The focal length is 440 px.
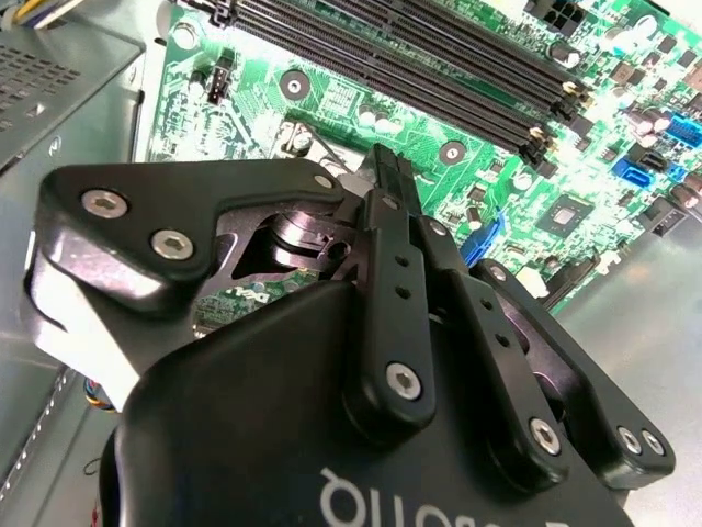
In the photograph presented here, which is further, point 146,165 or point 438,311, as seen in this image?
point 438,311

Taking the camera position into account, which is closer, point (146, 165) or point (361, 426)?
point (361, 426)

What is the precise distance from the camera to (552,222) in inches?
8.85

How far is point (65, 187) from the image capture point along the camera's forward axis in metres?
0.07

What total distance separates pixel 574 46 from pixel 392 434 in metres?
0.17

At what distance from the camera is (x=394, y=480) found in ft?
0.21

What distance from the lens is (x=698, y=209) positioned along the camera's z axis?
0.21 meters

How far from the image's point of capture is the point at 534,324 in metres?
0.12

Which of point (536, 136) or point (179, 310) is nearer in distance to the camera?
point (179, 310)

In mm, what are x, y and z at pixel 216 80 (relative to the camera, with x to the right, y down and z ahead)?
(-50, -69, 165)

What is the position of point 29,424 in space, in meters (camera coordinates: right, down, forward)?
(-0.130, 0.066, 0.174)

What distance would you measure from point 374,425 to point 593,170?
193mm

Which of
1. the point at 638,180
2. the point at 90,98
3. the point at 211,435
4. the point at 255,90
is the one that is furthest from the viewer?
the point at 638,180

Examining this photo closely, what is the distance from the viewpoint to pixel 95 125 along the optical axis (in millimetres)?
147

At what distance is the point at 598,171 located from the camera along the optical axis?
207 millimetres

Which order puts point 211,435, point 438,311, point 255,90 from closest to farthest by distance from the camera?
1. point 211,435
2. point 438,311
3. point 255,90

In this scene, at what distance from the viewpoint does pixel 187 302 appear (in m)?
0.08

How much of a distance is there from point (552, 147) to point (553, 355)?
0.11m

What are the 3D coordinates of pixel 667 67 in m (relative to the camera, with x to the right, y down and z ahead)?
(0.130, -0.079, 0.175)

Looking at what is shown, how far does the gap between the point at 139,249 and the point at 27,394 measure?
135mm

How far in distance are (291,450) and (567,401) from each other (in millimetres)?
77

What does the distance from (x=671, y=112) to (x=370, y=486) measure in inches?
8.18

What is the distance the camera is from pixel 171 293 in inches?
2.86
